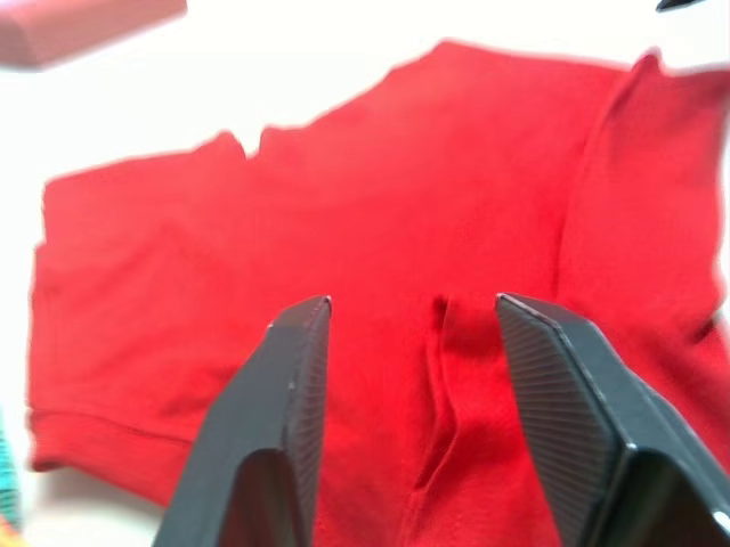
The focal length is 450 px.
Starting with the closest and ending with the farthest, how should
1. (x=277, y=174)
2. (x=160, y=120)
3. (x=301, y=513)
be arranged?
(x=301, y=513)
(x=277, y=174)
(x=160, y=120)

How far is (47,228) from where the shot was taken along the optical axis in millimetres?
273

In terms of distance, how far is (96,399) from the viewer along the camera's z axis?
0.172 meters

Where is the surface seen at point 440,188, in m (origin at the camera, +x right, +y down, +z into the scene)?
(0.044, -0.048, 0.256)

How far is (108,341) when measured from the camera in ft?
0.644

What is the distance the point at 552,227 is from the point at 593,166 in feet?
0.200

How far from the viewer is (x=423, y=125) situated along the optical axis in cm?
31.6

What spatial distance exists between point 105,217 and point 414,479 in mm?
245

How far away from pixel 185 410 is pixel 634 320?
0.560 feet

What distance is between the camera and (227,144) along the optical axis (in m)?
0.322

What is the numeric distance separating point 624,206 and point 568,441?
196 millimetres

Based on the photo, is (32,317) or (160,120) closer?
(32,317)

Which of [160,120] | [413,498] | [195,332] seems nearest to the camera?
[413,498]

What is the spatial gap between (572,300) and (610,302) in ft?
0.047

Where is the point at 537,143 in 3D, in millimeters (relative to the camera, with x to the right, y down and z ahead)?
(108, -81, 277)

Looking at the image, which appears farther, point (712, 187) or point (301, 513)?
point (712, 187)

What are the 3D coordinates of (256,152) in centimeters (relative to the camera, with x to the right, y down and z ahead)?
(-7.5, -8.4, 31.4)

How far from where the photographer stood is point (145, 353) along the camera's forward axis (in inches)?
7.41

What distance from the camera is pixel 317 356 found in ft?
0.260

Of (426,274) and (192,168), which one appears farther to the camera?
(192,168)

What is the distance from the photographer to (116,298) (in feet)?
0.718

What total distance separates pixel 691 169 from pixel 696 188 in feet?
0.061

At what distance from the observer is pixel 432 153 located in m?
0.286
